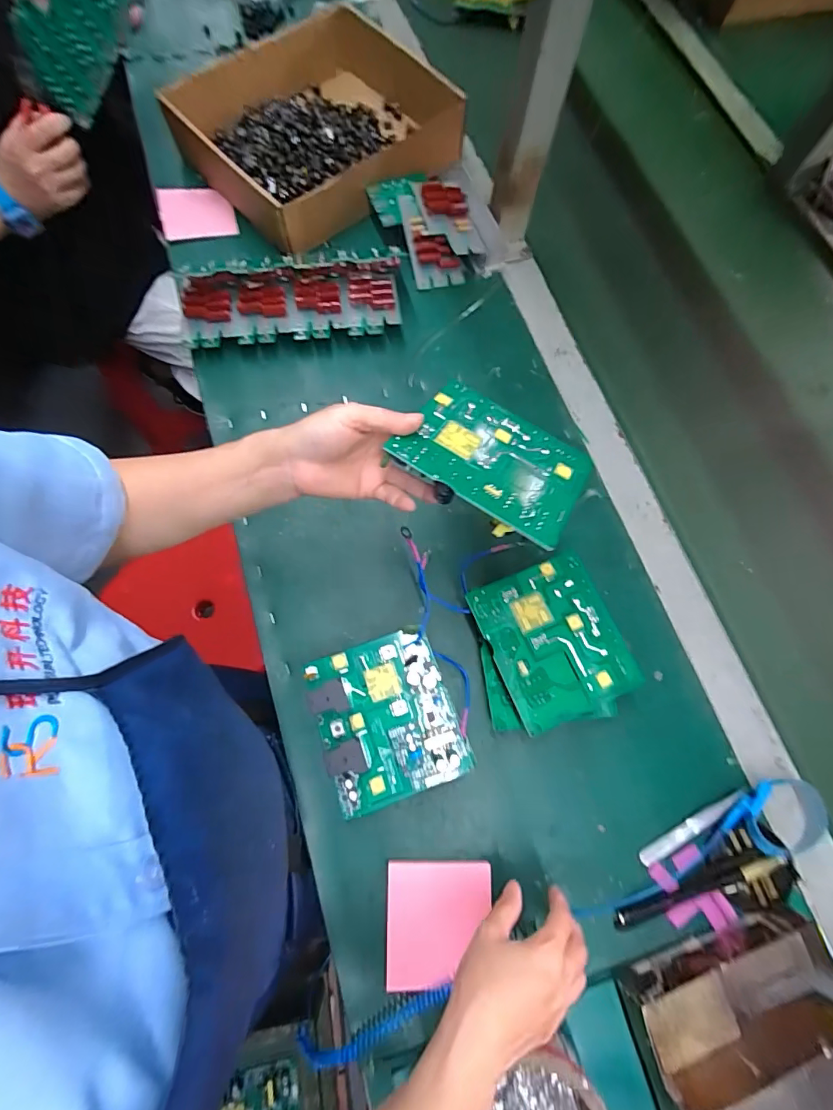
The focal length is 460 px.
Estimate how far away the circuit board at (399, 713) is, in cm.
40.9
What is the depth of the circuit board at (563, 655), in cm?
41.4
